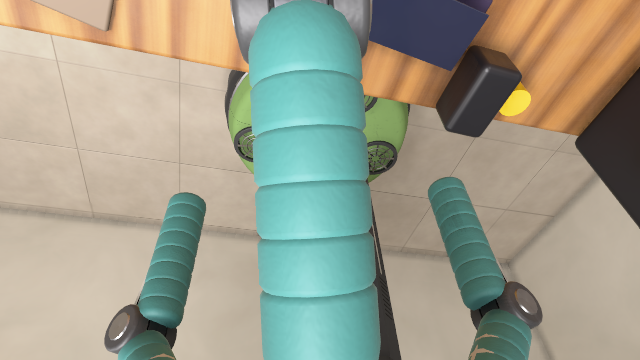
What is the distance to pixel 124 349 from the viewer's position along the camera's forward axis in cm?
11.0

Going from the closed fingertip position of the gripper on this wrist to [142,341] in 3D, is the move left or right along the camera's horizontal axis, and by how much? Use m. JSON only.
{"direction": "left", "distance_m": 0.047}

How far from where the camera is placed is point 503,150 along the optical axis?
1555 mm

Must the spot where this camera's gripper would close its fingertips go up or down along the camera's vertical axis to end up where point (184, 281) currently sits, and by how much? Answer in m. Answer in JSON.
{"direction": "down", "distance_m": 0.047}

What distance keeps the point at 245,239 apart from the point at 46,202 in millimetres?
834

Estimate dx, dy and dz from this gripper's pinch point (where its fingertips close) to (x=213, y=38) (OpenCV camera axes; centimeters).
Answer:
(-11.2, -13.8, 29.3)

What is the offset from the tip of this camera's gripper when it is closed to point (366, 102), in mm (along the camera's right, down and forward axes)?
(129, -197, 944)

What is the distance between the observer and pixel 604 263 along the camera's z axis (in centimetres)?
158.4

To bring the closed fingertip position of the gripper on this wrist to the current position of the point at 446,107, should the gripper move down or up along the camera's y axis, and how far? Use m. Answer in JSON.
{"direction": "up", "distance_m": 0.071}

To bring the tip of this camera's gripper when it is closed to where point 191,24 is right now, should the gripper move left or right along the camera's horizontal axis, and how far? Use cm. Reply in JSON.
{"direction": "left", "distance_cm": 13.2}

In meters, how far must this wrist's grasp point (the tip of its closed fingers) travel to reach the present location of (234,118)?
1.03

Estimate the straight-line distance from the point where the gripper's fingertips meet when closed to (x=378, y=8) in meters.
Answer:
0.30

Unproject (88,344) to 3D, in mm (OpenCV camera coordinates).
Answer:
(-802, 570, 1370)

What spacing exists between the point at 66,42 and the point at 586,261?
207.9cm

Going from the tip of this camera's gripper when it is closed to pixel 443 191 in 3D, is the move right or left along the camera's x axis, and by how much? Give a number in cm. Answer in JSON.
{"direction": "right", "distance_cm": 4.7}

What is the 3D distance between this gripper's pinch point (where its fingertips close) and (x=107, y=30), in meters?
0.38

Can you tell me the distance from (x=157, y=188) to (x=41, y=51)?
62.4 centimetres

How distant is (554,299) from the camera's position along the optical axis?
1.80m

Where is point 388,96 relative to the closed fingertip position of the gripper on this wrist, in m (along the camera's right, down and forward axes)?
(0.087, -0.089, 0.354)

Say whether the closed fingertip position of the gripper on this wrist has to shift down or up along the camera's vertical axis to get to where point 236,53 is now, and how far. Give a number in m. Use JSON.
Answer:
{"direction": "up", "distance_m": 0.126}
